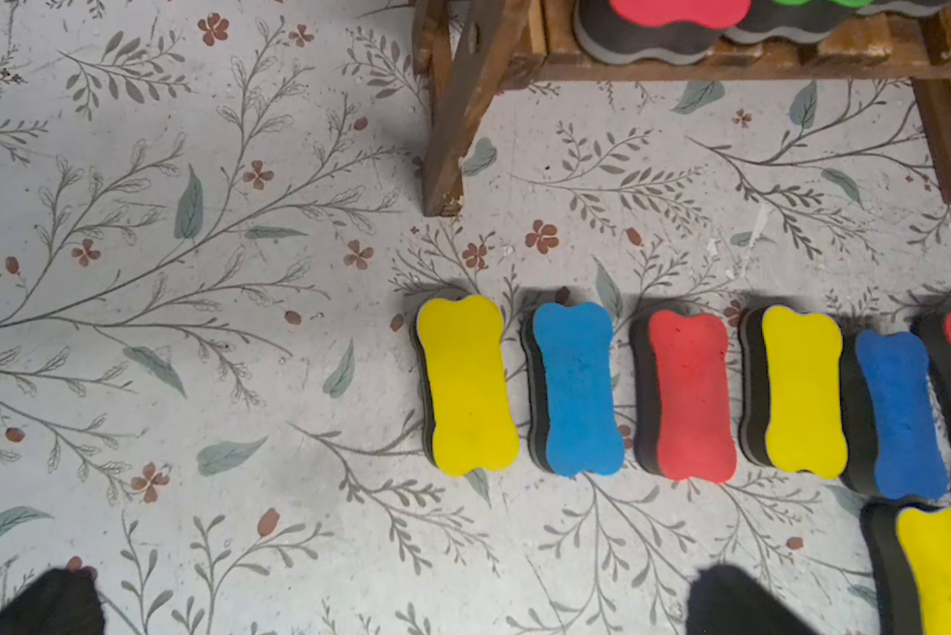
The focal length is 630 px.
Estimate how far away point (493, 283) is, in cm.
30.6
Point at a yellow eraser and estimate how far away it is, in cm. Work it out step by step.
Pixel: (455, 324)
Opposite edges: (429, 390), (505, 380)
Size in pixels = sqrt((505 - 429)**2 + (390 - 380)**2) = 77 px
Physical size ~ 3.4 cm
Distance = focal length * physical size / size in pixels = 630 * 3.4 / 77 = 27.8 cm
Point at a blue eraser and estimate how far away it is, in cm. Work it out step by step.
Pixel: (579, 440)
Opposite edges: (536, 390), (611, 387)
Size in pixels = sqrt((611 - 536)**2 + (390 - 387)**2) = 75 px
Physical size ~ 3.4 cm
Distance = focal length * physical size / size in pixels = 630 * 3.4 / 75 = 28.6 cm
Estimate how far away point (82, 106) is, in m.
0.311
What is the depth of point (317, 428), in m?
0.285
